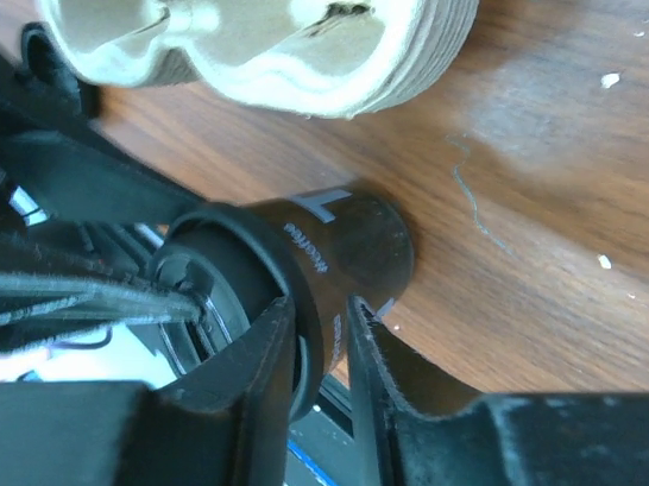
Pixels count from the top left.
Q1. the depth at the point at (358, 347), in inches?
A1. 4.1 in

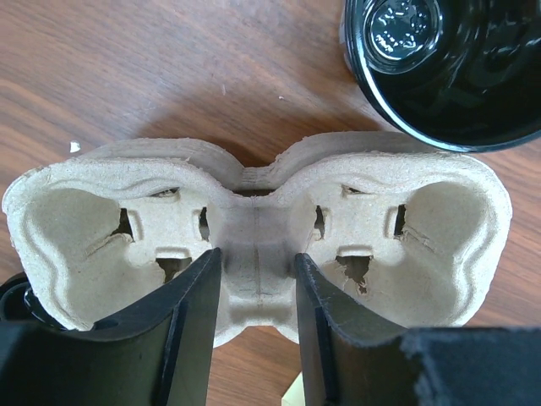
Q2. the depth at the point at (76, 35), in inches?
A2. 7.6 in

